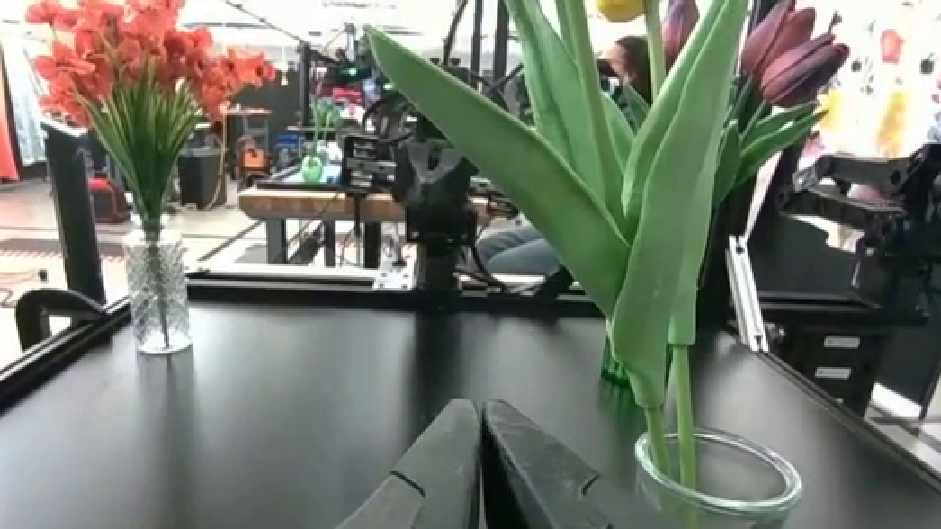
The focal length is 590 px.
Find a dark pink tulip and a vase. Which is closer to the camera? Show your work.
Dark pink tulip: at (805, 69), depth ~ 35.5 cm
Vase: at (152, 243), depth ~ 56.0 cm
Comparison: 35.5 < 56.0
Closer: dark pink tulip
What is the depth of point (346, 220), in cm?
177.1
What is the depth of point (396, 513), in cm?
6.5
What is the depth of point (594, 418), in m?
0.494
